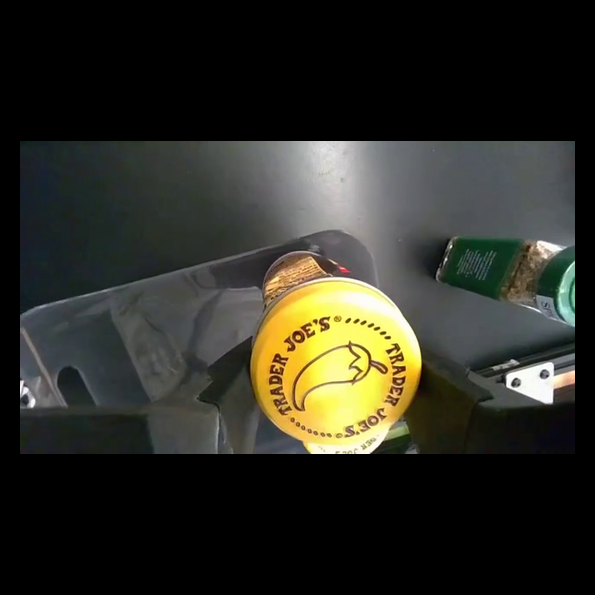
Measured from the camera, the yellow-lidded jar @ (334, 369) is 7.6 cm away.
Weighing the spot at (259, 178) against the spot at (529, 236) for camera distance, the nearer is the spot at (259, 178).
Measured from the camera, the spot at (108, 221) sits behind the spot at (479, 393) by 14.2 cm.
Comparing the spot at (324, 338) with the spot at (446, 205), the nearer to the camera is the spot at (324, 338).
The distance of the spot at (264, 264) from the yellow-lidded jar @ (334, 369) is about 16.2 cm.
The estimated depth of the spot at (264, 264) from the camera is 22.6 cm.
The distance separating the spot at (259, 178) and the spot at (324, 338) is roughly 17.5 cm.
